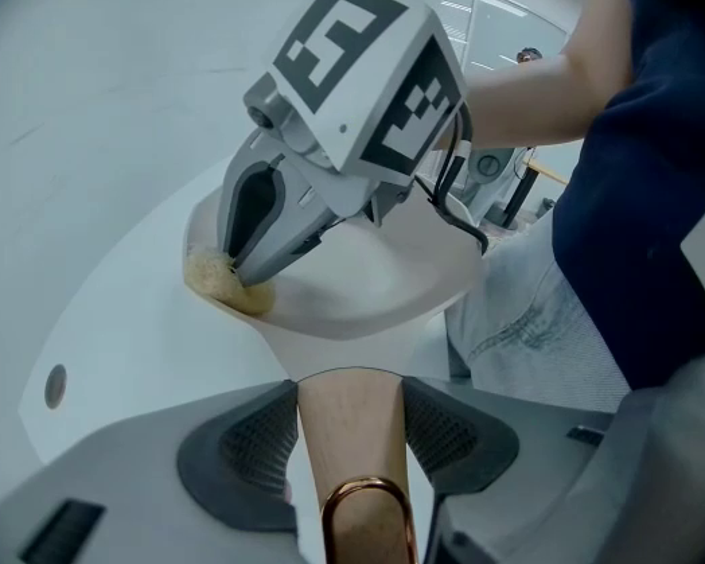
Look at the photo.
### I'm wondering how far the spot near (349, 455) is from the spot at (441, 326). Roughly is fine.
202 millimeters

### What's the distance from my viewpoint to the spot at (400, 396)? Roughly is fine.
85 millimeters

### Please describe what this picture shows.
A close-range view over a white surface shows two grippers at work, one grasping a handled implement with a pale, wide basin and the other, which bears black-and-white markers, pressing a tan scrubber against the basin's rim, while a person in dark blue and light denim is at the right.

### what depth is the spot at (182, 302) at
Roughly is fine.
229 millimeters

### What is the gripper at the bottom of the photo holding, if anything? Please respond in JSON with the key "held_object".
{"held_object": "wooden handle"}

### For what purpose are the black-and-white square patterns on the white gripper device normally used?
Such patterns normally serve as visual markers that allow a camera to track the position and orientation of a device.

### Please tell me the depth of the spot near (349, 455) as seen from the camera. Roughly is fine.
64 millimeters

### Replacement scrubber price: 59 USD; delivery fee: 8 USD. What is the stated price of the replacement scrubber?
The stated price of the replacement scrubber is 59 USD.

